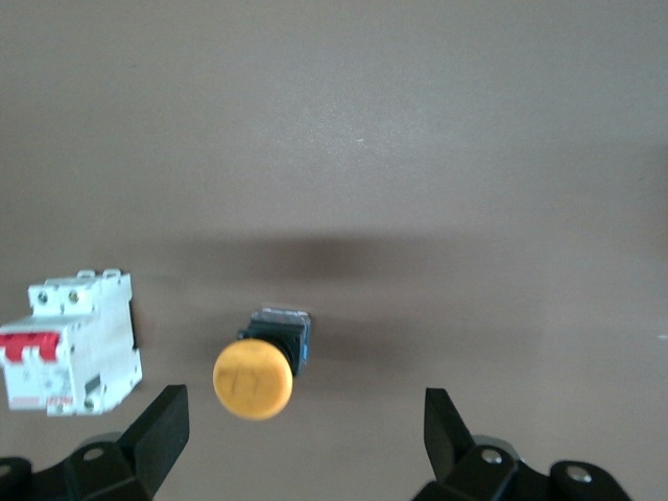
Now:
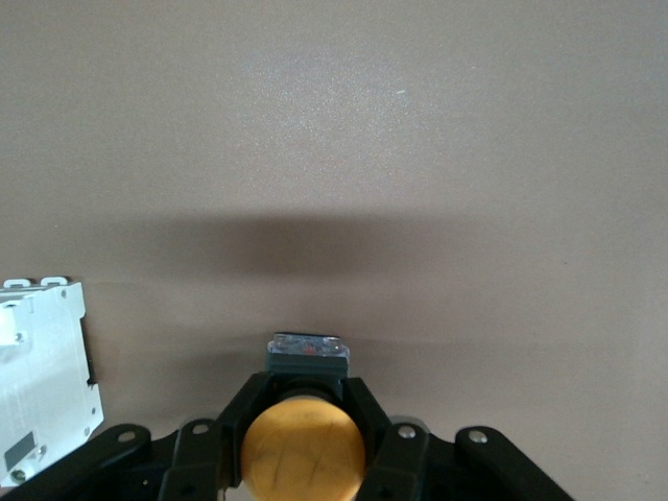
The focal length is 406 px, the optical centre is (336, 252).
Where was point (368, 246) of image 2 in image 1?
[337, 251]
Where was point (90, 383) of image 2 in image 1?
[134, 348]
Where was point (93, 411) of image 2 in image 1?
[135, 369]
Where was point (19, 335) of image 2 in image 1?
[93, 307]
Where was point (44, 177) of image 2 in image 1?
[106, 199]
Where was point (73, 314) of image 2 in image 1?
[125, 297]
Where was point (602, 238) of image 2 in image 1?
[513, 247]
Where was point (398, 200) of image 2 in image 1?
[359, 218]
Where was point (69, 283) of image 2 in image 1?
[122, 274]
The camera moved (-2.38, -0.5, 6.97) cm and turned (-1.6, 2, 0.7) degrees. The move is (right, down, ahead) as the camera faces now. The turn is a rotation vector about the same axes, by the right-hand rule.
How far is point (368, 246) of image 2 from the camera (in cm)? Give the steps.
Match in image 1: (337, 251)
Lens distortion: small
Without the rotation = (337, 251) rotated by (1.6, -2, -0.7) degrees = (323, 240)
Disparity in x = 323 − 368 = -45 px
Pixels from centre = 323 − 336 = -13 px
Depth = (focal length × move right − pixels from centre × move ahead) / disparity = (406 × (-2.38) − (-13) × 6.97) / (-45) = (-966.28 − (-90.61)) / (-45) = -875.67 / (-45) = 19.5 cm
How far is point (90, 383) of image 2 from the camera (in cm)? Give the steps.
Match in image 1: (134, 348)
Lens distortion: small
Without the rotation = (134, 348) rotated by (1.6, -2, -0.7) degrees = (118, 340)
Disparity in y = 340 − 383 = -43 px
Pixels from centre = 340 − 252 = 88 px
Depth = (focal length × move down − pixels from centre × move ahead) / disparity = (406 × (-0.5) − 88 × 6.97) / (-43) = (-203 − 613.36) / (-43) = -816.36 / (-43) = 19.0 cm
